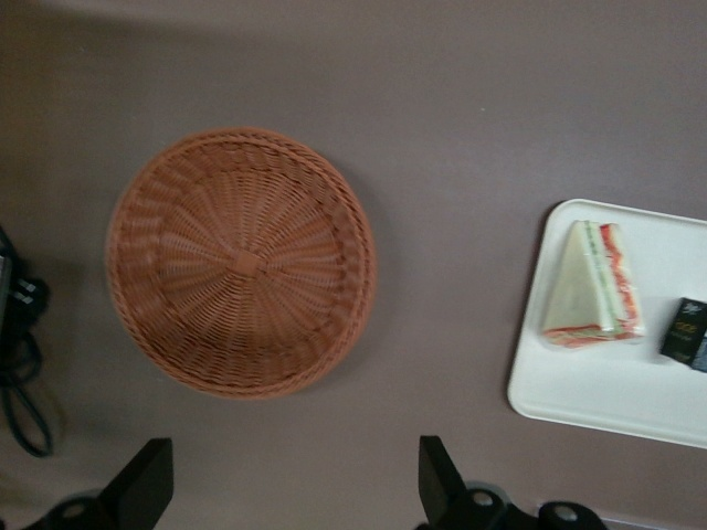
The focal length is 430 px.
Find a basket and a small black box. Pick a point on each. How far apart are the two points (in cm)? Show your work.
Basket: at (241, 253), depth ≈ 49.8 cm
Small black box: at (686, 337), depth ≈ 48.2 cm
Gap in the image plane ≈ 51.6 cm
Depth gap = 49.8 - 48.2 = 1.6 cm
Distance = √(gap in the image plane² + depth gap²) = √(51.6² + 1.6²) = 51.6 cm
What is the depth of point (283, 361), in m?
0.498
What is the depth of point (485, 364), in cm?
52.2
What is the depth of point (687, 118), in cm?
48.2
